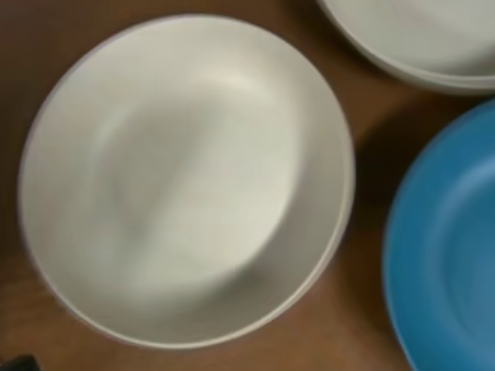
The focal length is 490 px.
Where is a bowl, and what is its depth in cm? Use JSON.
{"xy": [187, 174], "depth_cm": 34.0}
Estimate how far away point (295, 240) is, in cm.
31.9
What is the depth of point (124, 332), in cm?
28.1
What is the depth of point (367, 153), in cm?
32.7
